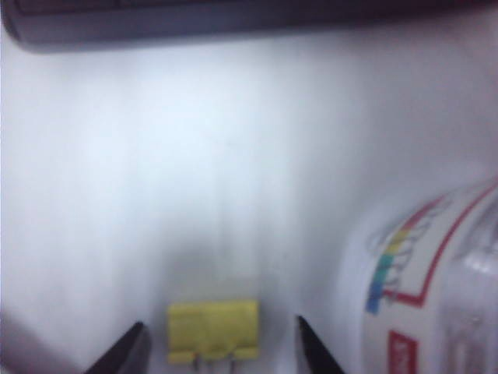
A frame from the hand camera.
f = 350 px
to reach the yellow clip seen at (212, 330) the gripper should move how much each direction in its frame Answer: 3 millimeters to the left / 3 millimeters down / 2 millimeters forward.
